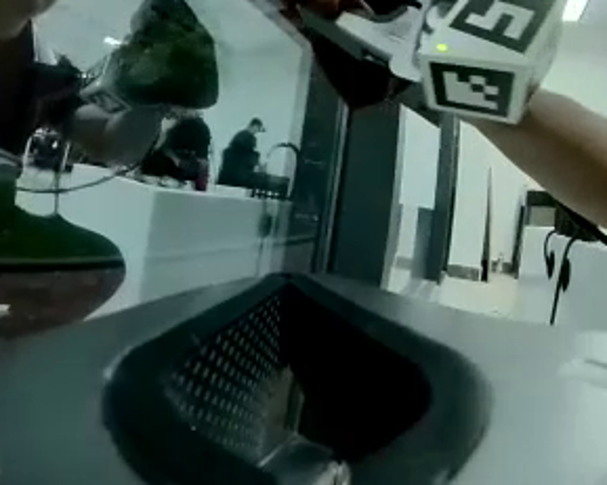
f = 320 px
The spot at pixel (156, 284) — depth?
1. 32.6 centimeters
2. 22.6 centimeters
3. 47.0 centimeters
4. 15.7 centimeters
1. 32.6 centimeters
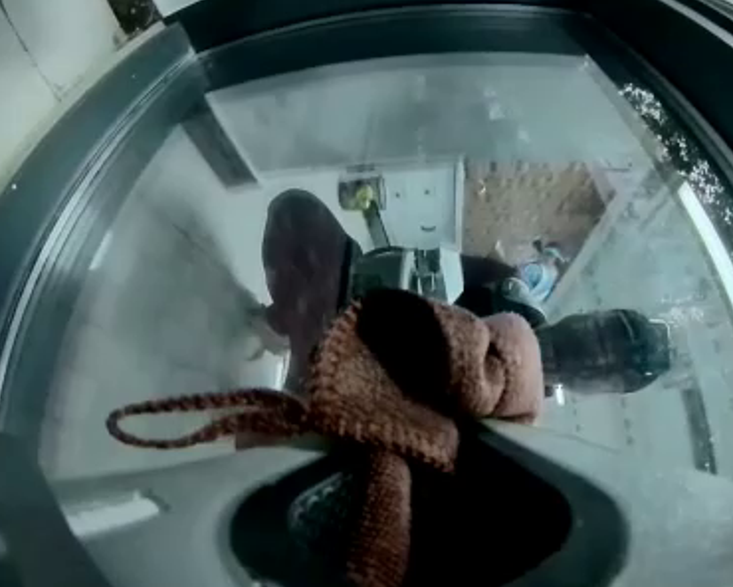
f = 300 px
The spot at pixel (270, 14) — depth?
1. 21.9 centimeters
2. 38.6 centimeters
2. 38.6 centimeters
